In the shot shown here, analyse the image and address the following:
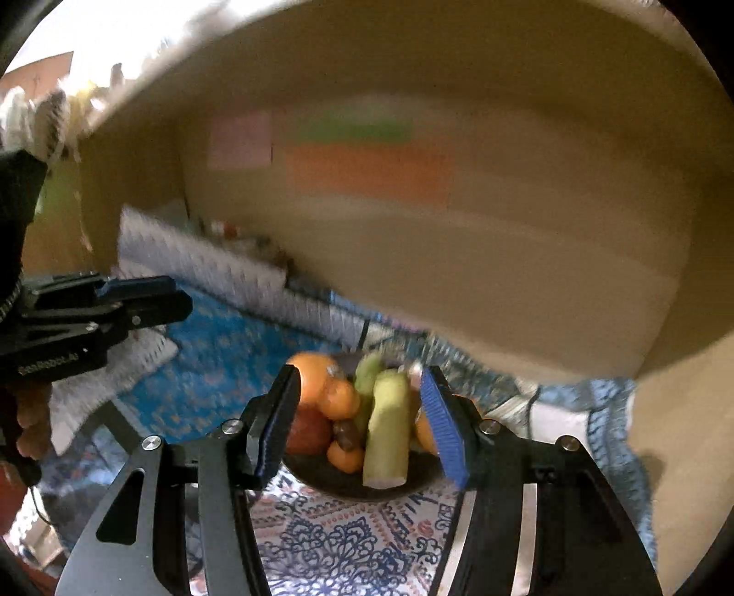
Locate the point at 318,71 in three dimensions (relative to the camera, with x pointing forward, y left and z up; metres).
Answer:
(0.248, 0.047, 0.274)

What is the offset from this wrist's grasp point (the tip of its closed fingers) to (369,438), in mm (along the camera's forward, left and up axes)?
(91, -8, -77)

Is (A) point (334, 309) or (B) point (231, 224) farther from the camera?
(B) point (231, 224)

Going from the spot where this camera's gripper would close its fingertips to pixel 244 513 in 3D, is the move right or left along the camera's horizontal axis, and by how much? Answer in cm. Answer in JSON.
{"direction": "left", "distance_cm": 2.8}

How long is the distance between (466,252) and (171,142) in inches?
20.55

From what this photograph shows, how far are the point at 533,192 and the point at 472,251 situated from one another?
0.095 metres

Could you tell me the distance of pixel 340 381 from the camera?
239mm

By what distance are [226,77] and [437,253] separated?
395mm

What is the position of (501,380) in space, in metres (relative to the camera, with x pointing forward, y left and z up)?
(0.291, -0.166, -0.089)

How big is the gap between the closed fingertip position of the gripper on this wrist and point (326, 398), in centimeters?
11.4

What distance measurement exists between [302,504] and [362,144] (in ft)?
1.200

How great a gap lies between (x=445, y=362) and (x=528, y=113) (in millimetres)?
299

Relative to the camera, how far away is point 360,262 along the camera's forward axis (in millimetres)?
356

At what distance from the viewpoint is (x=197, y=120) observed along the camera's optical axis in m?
0.348

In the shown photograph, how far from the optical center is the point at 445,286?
1.049 feet

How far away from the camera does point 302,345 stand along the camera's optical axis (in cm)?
36.9

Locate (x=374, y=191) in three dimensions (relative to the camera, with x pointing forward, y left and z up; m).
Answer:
(0.304, -0.017, 0.127)

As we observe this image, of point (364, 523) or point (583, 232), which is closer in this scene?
point (364, 523)

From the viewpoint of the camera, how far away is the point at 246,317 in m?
0.329

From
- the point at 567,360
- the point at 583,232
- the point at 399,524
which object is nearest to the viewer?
the point at 399,524

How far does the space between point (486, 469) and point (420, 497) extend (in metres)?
0.194

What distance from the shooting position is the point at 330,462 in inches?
8.62

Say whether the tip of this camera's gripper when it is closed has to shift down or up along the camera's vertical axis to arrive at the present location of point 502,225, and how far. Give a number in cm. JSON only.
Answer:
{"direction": "up", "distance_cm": 11.7}

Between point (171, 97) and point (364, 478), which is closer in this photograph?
point (364, 478)

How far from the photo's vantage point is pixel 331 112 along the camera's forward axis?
274 millimetres

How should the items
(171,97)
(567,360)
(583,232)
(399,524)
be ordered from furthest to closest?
(171,97) > (567,360) > (583,232) > (399,524)

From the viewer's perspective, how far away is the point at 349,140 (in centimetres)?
28.5
